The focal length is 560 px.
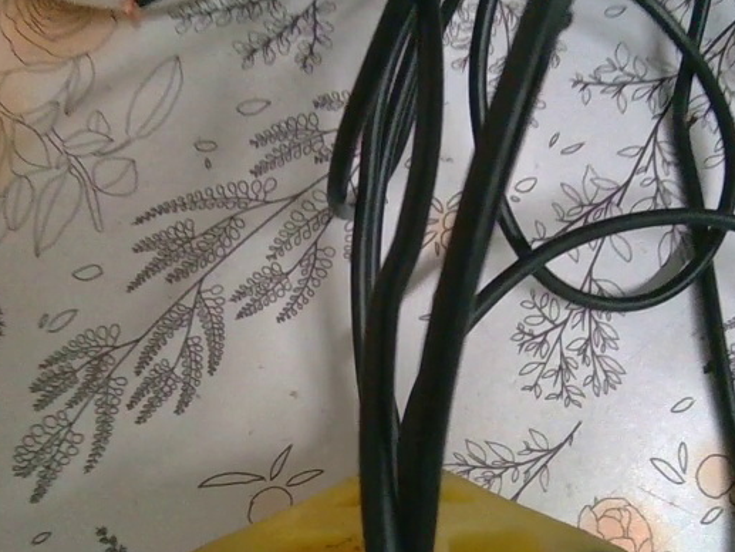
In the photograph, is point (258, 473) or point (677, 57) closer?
point (258, 473)

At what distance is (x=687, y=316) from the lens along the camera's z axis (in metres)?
0.112

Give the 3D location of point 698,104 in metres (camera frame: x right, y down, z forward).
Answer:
(0.076, -0.039, 0.124)

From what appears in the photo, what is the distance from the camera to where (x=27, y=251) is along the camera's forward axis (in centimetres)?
11.2

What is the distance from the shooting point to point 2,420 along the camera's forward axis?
104 mm

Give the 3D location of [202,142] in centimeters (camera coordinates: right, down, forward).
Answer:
(-3.4, -2.8, 11.8)

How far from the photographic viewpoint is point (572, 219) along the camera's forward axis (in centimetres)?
11.6

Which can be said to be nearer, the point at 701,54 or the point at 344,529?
the point at 344,529

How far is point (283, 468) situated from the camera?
103 mm

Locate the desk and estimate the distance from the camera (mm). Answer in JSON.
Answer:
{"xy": [148, 323], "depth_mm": 109}

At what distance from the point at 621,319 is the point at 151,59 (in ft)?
0.374

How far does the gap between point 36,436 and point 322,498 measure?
6.0 cm

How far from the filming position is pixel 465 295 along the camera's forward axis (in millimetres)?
55

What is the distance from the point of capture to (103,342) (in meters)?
0.108

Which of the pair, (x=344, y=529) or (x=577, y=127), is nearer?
(x=344, y=529)

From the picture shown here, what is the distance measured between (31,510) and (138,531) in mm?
20

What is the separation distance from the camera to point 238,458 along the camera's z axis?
104 millimetres

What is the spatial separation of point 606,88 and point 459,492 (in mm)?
95
